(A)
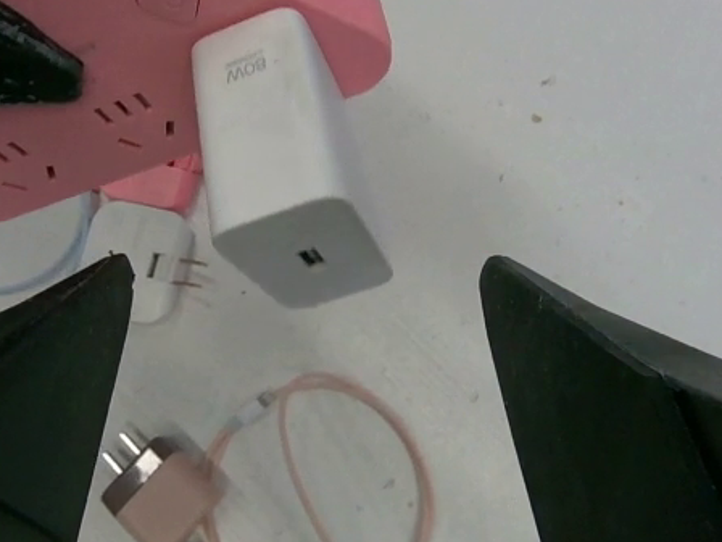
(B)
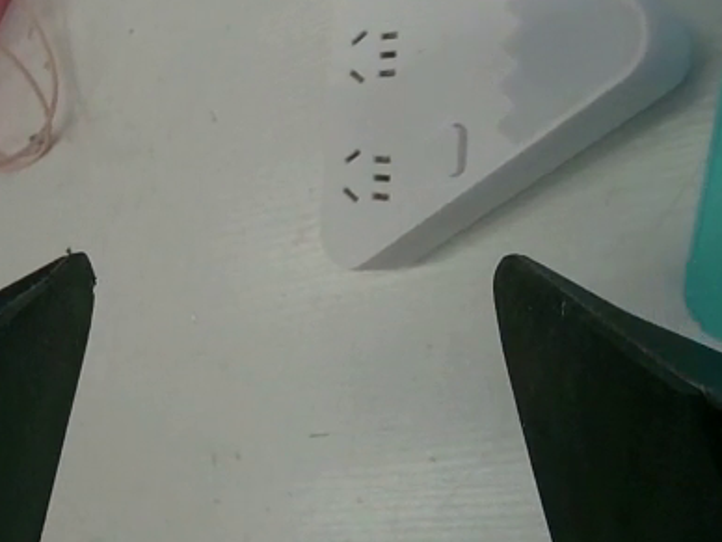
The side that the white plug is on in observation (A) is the left.
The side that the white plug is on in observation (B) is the right.
